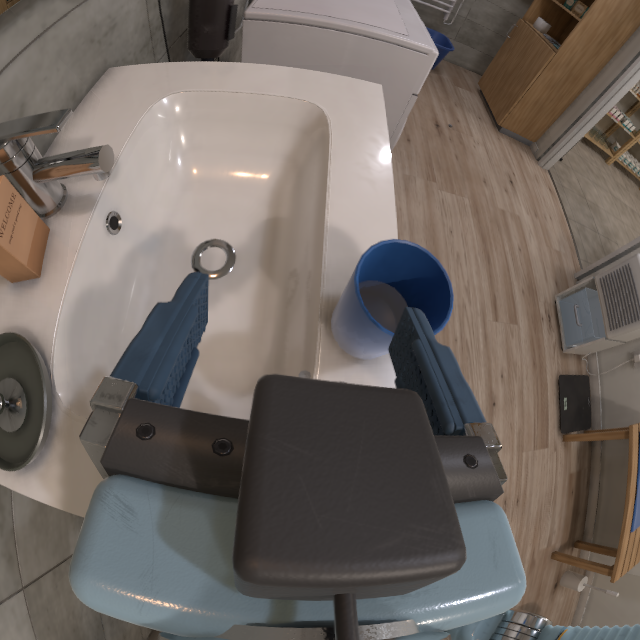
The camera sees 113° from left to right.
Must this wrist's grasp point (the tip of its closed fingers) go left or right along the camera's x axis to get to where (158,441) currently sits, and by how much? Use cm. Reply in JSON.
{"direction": "left", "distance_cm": 2.7}

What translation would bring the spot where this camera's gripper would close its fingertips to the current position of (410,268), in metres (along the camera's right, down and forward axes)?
(0.076, -0.036, 0.081)

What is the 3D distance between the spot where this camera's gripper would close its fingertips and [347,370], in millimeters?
134

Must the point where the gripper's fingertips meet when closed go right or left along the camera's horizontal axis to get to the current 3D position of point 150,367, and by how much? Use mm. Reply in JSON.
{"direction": "left", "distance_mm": 44}

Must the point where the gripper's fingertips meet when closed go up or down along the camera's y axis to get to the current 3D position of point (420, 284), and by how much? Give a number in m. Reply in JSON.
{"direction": "up", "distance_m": 0.024}

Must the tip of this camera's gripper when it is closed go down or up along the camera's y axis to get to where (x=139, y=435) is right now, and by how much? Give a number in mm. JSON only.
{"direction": "down", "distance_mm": 28}

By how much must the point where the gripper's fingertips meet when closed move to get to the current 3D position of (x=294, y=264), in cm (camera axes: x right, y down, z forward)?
(-2.2, -6.1, 21.4)

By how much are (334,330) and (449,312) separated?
102 millimetres

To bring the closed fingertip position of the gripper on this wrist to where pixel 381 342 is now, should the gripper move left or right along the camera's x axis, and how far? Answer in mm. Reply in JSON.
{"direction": "right", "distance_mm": 48}

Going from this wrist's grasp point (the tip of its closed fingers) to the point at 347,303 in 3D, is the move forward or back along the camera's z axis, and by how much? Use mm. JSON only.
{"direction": "forward", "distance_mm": 61}

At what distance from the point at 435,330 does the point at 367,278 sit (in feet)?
0.27

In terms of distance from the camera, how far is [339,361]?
0.921 ft

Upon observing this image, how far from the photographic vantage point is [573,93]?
131.8cm

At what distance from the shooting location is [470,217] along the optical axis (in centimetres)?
149.5

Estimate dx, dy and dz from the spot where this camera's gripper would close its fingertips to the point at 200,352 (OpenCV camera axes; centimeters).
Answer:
(-13.1, 4.1, 19.9)

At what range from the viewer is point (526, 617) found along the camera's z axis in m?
0.34

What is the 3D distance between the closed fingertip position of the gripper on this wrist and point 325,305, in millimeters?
136

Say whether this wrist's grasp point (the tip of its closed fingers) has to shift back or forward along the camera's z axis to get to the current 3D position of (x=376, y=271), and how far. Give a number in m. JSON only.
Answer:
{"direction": "forward", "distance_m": 0.095}

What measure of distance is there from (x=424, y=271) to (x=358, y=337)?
0.07m

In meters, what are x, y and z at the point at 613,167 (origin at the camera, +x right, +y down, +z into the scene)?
(3.409, -1.771, 2.373)
